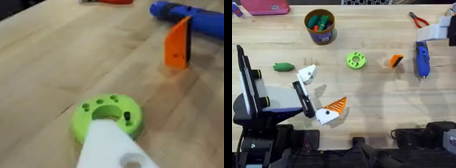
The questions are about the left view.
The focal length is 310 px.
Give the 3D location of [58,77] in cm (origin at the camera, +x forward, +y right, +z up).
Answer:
(52.8, -8.3, 1.0)

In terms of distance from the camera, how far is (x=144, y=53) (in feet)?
1.84

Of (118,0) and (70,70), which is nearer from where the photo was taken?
(70,70)

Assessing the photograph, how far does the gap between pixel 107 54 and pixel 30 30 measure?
0.20 meters

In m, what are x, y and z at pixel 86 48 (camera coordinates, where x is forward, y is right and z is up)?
(0.597, -0.044, 0.066)

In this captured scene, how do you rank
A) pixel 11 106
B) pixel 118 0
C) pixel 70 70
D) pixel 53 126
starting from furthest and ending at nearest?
pixel 118 0 > pixel 70 70 > pixel 11 106 > pixel 53 126

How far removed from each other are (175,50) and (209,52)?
0.272 feet

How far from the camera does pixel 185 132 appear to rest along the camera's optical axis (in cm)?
39.3

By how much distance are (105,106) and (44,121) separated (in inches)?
3.36

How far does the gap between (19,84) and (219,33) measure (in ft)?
1.15

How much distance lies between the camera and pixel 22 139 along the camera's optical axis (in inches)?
16.63

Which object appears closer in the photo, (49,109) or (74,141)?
(74,141)

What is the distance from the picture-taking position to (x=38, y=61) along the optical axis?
22.56 inches

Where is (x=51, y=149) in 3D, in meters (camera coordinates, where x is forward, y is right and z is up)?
(0.401, -0.071, -0.079)

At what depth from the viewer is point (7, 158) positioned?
398 millimetres

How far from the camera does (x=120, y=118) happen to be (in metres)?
0.40

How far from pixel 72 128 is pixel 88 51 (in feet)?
0.70

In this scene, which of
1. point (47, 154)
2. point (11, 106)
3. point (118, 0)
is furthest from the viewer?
point (118, 0)

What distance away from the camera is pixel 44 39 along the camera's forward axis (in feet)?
2.11

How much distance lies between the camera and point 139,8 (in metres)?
0.73

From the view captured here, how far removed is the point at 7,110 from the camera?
1.555 ft

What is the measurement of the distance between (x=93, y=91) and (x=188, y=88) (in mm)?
145

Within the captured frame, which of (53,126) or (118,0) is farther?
(118,0)
